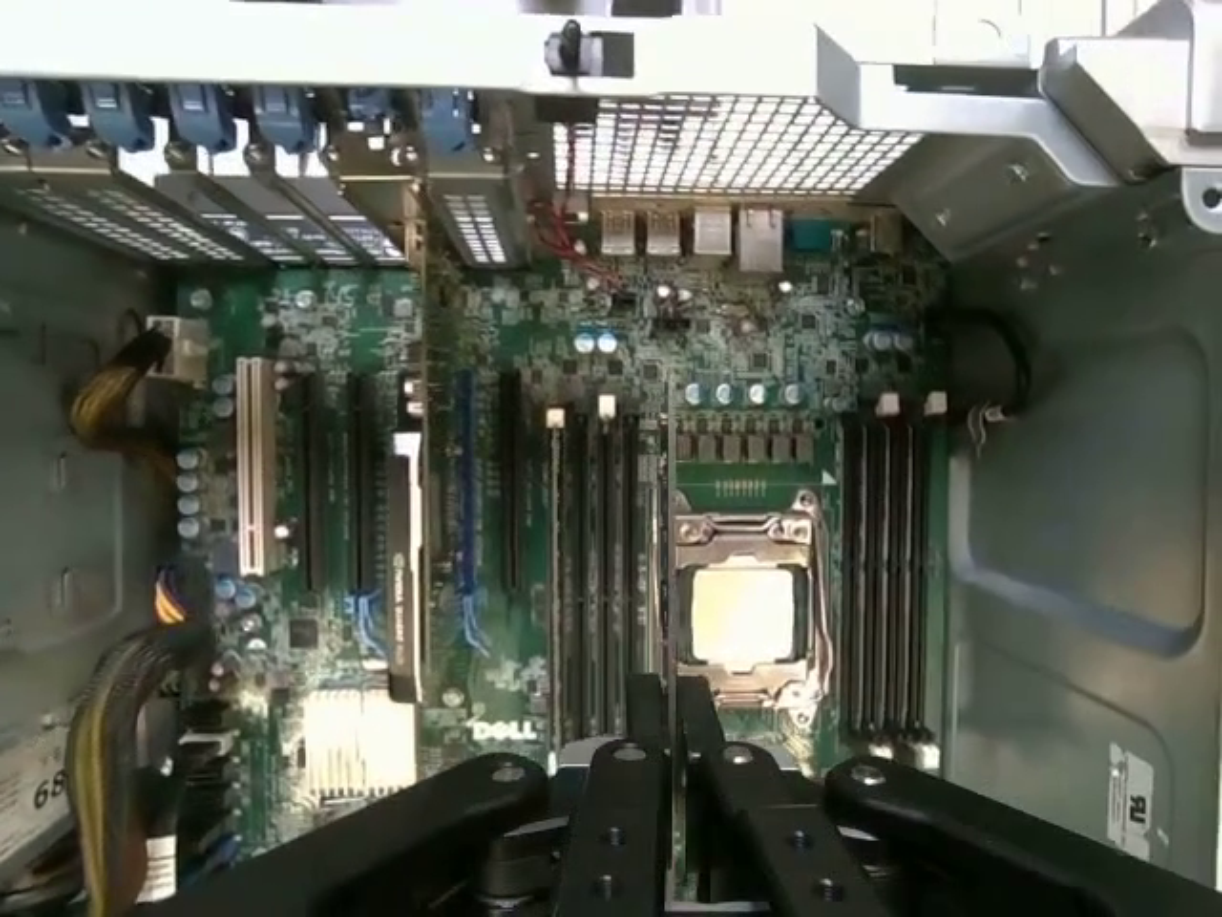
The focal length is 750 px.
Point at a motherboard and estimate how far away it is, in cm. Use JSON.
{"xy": [478, 495], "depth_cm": 31.2}
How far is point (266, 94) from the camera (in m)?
0.180
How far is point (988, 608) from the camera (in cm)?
29.7
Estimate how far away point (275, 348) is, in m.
0.305
